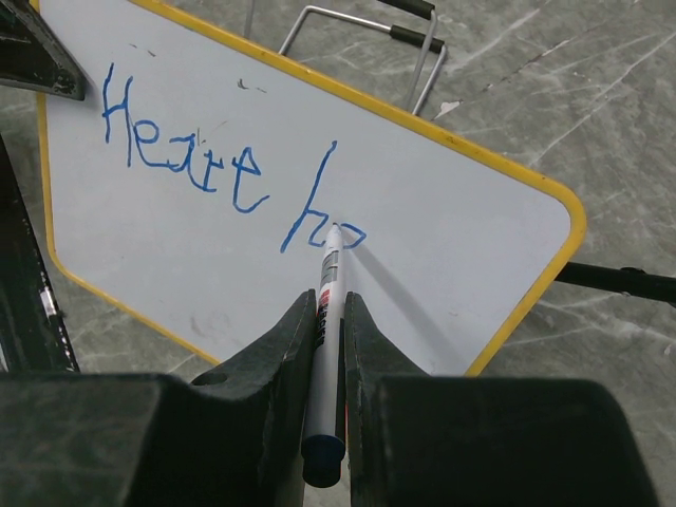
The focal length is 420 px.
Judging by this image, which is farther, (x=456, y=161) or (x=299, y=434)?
(x=456, y=161)

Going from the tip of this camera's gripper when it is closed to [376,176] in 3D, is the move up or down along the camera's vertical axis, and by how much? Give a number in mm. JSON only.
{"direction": "up", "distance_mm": 53}

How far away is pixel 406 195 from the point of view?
7.64 inches

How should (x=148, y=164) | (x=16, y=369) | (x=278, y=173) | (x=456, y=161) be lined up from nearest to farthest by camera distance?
(x=456, y=161) → (x=278, y=173) → (x=148, y=164) → (x=16, y=369)

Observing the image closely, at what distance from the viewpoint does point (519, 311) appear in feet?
0.644

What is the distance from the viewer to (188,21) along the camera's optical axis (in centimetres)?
19.4

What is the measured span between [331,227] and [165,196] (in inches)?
4.17

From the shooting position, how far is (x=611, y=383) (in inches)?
12.21

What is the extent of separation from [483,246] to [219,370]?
0.142m

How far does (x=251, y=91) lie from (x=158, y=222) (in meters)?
0.107

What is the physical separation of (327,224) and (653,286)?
0.555 ft

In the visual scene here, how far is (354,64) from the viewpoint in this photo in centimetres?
39.8

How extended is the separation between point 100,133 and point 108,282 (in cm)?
11.0

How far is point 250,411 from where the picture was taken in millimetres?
52

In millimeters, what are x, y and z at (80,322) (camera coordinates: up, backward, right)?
(-68, -394, -254)

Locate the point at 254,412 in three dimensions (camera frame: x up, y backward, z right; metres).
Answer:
(-0.021, -0.053, -0.012)

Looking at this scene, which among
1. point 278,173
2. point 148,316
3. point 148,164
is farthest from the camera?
point 148,316

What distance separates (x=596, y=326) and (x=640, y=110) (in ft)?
0.613

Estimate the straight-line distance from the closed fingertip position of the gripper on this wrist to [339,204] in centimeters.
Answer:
7.2

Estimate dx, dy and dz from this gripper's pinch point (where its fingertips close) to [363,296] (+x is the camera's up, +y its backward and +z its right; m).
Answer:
(-0.006, -0.075, 0.015)

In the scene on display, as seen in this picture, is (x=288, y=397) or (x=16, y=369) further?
(x=16, y=369)

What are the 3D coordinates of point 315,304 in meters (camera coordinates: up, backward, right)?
(-0.018, -0.139, -0.010)

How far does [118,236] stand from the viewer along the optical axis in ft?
0.894

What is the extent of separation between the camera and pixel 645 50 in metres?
0.354

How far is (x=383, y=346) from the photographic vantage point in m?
0.096

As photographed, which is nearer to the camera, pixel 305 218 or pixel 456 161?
pixel 456 161

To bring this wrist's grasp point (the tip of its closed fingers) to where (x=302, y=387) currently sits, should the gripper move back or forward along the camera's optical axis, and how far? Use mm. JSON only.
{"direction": "back", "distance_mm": 48}
